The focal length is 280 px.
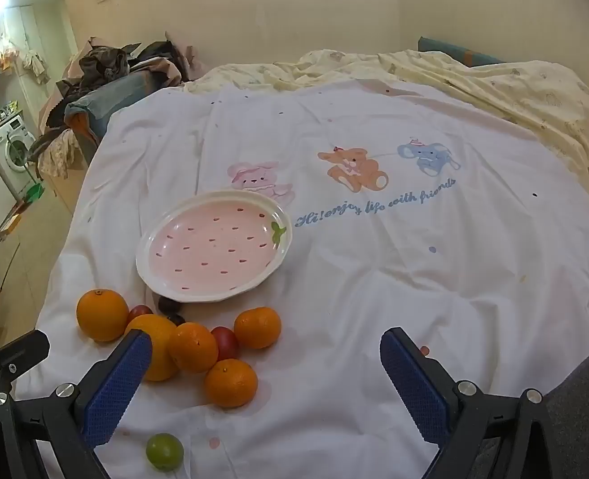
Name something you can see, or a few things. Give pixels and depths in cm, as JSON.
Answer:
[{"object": "bed", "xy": [367, 294], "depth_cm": 27.6}, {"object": "empty pink plate", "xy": [278, 259], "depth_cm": 29.8}]

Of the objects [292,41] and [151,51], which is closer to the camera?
[151,51]

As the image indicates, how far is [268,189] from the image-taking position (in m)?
0.426

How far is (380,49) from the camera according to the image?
1.457m

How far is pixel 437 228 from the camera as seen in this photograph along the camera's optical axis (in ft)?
1.100

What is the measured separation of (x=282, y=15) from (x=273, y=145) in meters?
1.369

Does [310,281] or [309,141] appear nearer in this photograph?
[310,281]

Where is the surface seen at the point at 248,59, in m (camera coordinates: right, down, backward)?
(-0.244, -1.078, -1.393)

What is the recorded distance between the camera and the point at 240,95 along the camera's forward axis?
28.83 inches

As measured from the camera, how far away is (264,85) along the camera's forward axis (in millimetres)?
874

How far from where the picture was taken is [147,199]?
0.417 metres

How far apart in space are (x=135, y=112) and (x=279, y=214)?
1.792 ft

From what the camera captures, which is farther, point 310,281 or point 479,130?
point 479,130

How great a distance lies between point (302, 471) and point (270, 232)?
275mm

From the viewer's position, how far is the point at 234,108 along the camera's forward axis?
656 mm

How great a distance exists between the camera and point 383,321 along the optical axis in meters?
0.250

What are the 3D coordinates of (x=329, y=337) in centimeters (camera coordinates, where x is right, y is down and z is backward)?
(3.3, 8.8, -24.0)

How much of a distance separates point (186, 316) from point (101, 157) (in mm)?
440
